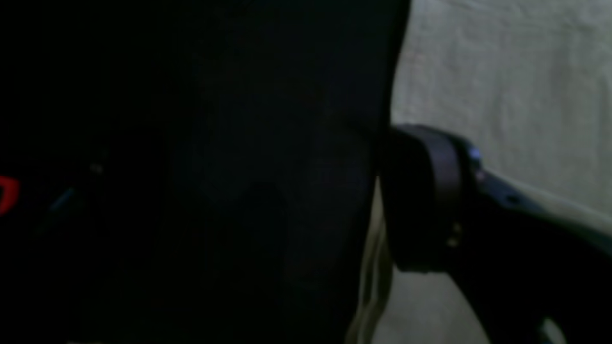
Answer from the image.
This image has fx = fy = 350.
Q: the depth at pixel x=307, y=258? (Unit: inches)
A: 6.7 in
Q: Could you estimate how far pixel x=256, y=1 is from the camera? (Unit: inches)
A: 7.1 in
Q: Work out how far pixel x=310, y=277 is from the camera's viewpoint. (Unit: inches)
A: 6.7 in
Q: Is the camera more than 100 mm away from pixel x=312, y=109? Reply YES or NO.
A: YES
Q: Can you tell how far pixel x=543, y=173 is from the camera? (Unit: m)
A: 0.192 m
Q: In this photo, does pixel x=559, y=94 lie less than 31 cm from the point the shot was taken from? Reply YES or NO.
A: YES
